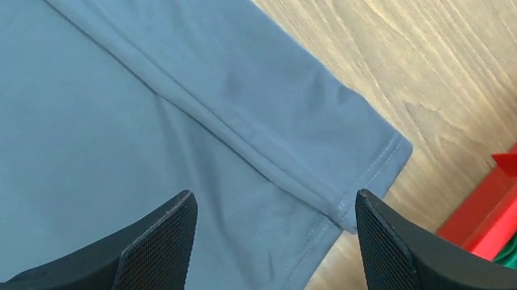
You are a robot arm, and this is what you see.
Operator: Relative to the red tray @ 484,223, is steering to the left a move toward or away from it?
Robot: away from
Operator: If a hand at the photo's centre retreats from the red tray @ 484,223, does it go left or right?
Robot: left
